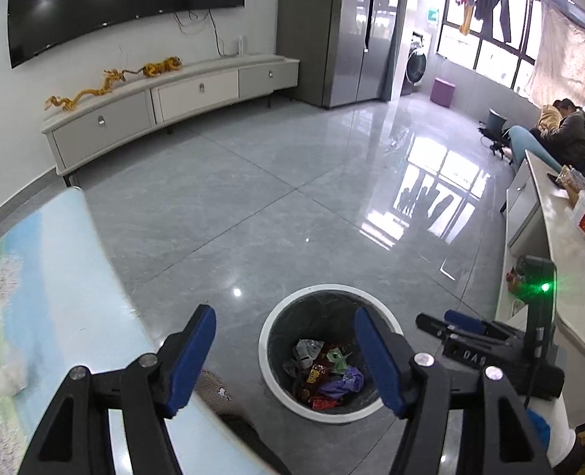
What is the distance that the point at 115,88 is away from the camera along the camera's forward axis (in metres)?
1.052

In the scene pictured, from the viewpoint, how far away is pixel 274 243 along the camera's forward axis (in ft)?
2.945

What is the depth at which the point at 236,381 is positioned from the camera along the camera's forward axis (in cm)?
56.7

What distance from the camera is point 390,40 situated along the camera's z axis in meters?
1.833

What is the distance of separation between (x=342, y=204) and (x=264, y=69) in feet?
4.068

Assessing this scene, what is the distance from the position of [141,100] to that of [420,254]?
5.088 ft

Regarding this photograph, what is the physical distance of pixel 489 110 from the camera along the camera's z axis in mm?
2538

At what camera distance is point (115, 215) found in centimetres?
93.0

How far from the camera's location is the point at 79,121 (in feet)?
2.876

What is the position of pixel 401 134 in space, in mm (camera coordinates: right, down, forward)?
(831, -778, 1742)

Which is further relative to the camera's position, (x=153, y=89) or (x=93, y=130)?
(x=153, y=89)

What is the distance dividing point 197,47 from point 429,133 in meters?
1.947

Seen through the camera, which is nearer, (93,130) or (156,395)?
(156,395)

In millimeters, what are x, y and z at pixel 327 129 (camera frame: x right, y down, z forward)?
(235, -721, 1629)

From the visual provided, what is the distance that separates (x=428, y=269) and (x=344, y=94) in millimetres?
1635

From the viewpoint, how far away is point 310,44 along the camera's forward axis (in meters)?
1.591

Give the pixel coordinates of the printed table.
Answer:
[57,277]
